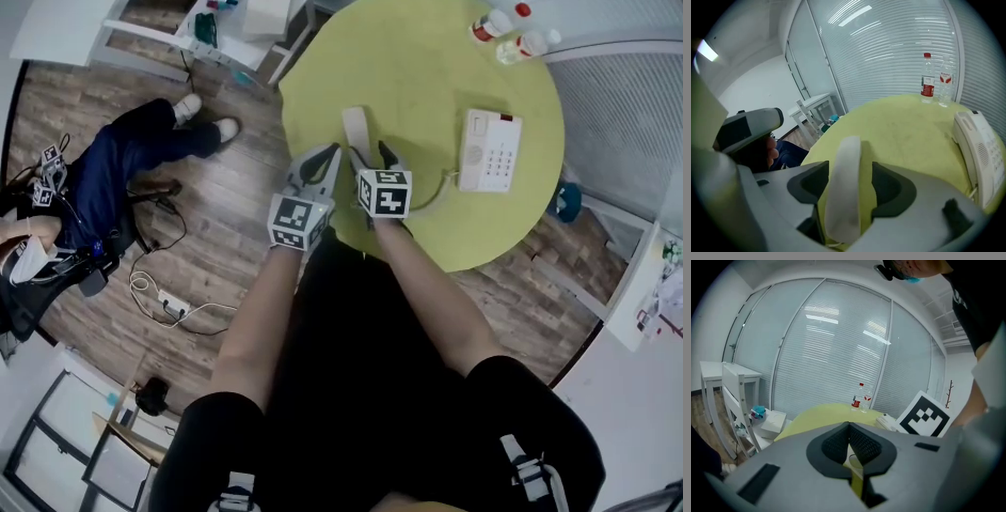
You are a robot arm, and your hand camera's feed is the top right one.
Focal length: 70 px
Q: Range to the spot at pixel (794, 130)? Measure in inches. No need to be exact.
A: 94 in
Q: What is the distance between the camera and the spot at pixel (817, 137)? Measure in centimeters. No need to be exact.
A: 168 cm
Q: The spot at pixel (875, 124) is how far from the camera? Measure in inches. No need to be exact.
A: 10 in
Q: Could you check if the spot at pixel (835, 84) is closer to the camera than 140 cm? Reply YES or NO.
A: YES
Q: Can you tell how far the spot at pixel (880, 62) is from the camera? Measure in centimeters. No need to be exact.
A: 43 cm
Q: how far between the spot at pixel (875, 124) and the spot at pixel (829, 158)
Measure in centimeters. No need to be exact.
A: 18 cm
